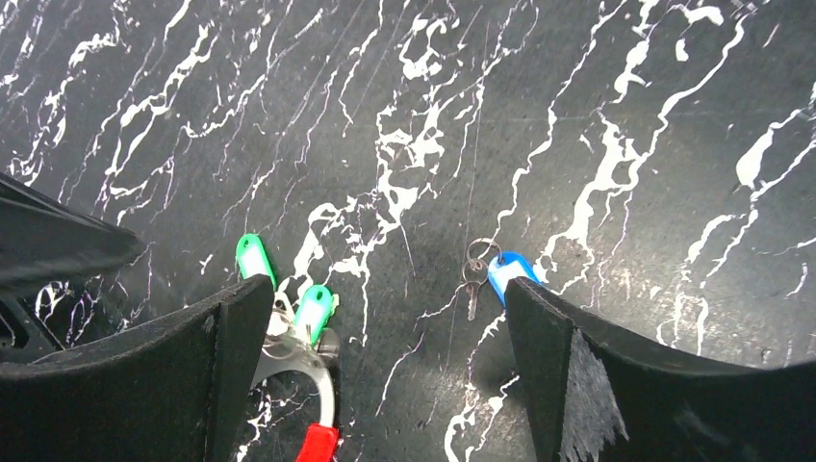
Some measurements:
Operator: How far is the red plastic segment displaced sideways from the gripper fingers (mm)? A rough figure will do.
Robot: left 41
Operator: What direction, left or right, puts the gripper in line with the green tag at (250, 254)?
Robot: left
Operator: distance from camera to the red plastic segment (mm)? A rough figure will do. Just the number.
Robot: 231
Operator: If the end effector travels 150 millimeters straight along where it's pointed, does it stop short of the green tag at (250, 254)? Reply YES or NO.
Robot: NO
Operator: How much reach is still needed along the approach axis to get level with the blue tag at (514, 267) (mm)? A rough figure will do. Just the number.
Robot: 42
